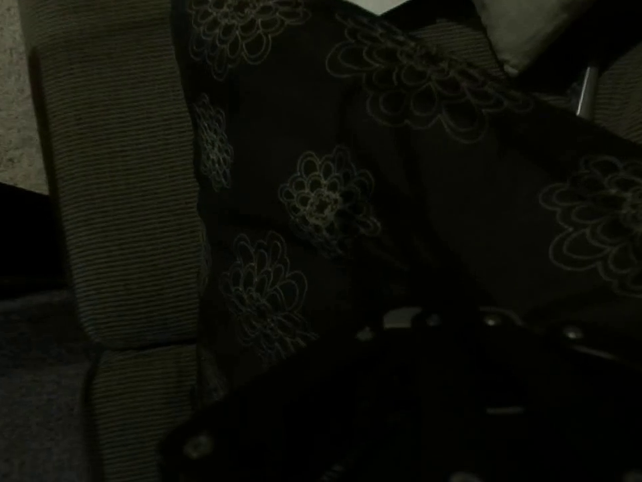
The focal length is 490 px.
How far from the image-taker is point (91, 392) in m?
0.533

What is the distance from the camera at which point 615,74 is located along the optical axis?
18.93 inches

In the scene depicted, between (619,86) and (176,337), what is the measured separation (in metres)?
0.518

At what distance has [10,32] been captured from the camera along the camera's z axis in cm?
101.5

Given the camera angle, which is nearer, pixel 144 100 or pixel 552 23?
pixel 552 23

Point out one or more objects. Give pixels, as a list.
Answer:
- black pillow (459, 188)

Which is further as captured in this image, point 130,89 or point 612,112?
point 130,89

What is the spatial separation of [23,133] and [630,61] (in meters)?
1.029

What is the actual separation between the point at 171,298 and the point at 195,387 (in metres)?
0.098

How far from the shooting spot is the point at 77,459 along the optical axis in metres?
0.943

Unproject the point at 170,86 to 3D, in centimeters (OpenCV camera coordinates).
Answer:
(-16.2, -16.8, 54.2)

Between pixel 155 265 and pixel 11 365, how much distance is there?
638 millimetres

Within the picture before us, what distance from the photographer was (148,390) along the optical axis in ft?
1.731

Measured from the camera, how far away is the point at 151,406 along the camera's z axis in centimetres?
52.5

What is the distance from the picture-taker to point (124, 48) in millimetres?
548

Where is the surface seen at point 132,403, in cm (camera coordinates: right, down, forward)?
(-19.7, 17.0, 52.6)

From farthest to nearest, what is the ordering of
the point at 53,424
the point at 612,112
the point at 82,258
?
the point at 53,424 → the point at 82,258 → the point at 612,112

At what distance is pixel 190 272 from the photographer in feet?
1.703
